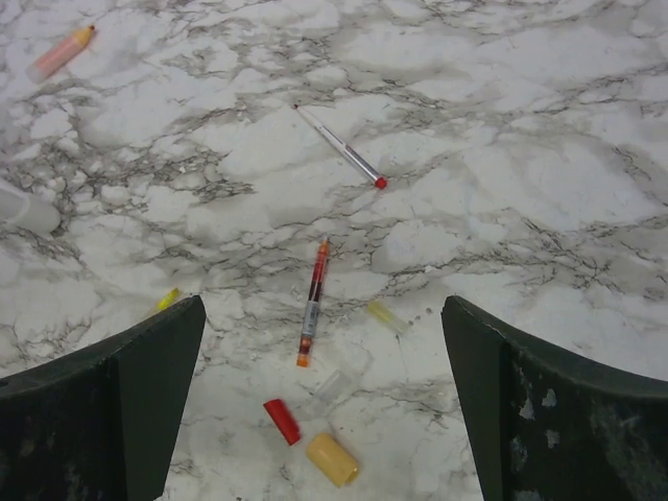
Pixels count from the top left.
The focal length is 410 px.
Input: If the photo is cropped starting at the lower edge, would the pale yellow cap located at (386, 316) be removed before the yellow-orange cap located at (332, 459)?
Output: no
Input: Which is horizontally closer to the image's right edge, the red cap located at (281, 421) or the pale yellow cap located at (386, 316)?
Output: the pale yellow cap
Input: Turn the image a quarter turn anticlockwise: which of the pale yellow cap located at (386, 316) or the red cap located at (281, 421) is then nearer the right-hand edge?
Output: the red cap
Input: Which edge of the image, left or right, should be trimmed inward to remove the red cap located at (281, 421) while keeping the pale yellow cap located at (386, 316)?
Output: left
